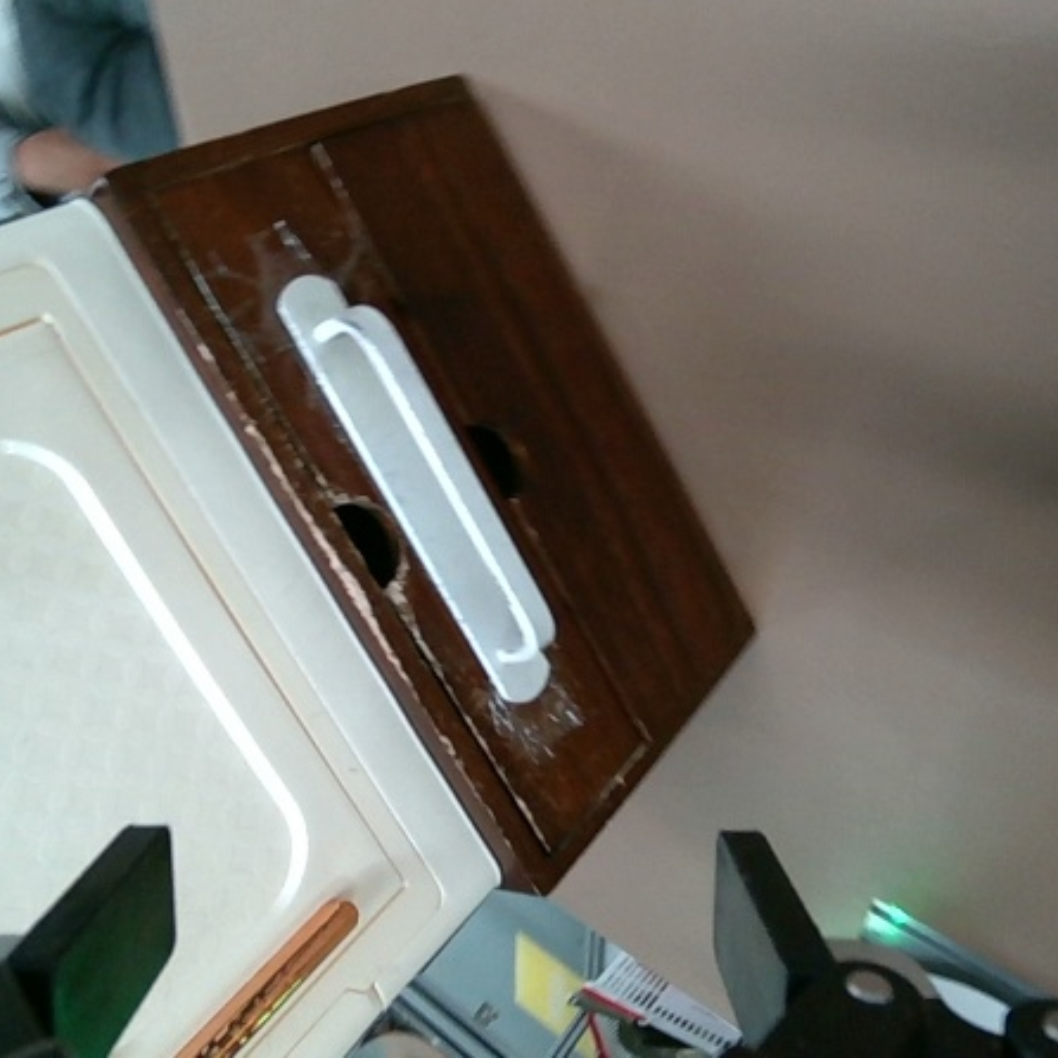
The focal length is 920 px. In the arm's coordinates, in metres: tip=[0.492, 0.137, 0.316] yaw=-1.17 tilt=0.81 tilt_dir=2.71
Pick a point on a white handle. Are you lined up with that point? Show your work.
White handle: pixel (361, 364)
Spot straight below the gripper: (966, 233)
Gap right in the image: about -0.185 m
Gap up in the image: about -0.051 m
Image right, in the arm's axes = (cos(yaw), sin(yaw)) = (cos(-1.17), sin(-1.17)) = (0.390, -0.921)
Image up, in the arm's axes = (-sin(yaw), cos(yaw)) = (0.921, 0.390)
Move = gap right * image right + gap up * image up = -0.185 * (0.390, -0.921) + (-0.051) * (0.921, 0.390) = (-0.119, 0.150) m
Target = tip + move = (0.492, 0.137) + (-0.119, 0.150) = (0.373, 0.287) m
Length of the move = sqrt((-0.119)^2 + 0.150^2) = 0.191 m
Lined up (within 0.02 m)? 0.191 >= 0.02, so no
